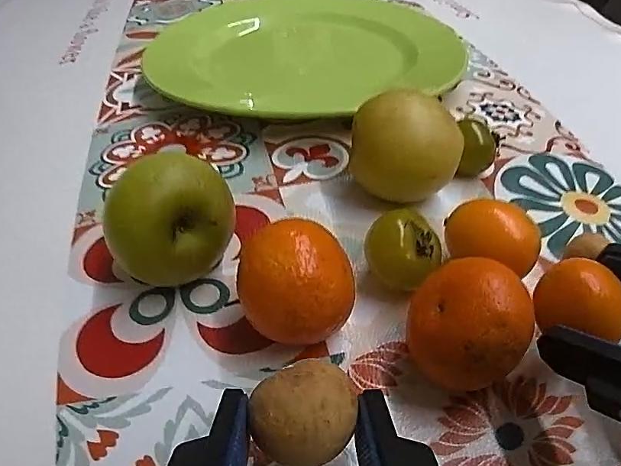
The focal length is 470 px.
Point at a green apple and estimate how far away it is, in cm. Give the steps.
Position in the image: (169, 215)
Opposite edges: (136, 278), (198, 159)
Apparent size = √((198 − 136)² + (278 − 159)²) = 134 px
Physical size ≈ 4.7 cm
Depth = focal length × physical size / apparent size = 470 × 4.7 / 134 = 16.5 cm
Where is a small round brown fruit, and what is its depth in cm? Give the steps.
Position in the image: (305, 411)
Opposite edges: (255, 440), (354, 391)
Apparent size = √((354 − 255)² + (440 − 391)²) = 110 px
Physical size ≈ 2.7 cm
Depth = focal length × physical size / apparent size = 470 × 2.7 / 110 = 11.5 cm
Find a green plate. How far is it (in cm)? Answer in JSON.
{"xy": [288, 56], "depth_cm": 29.7}
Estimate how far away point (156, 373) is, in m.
0.155
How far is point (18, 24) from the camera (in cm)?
45.9
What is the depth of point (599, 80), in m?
0.312
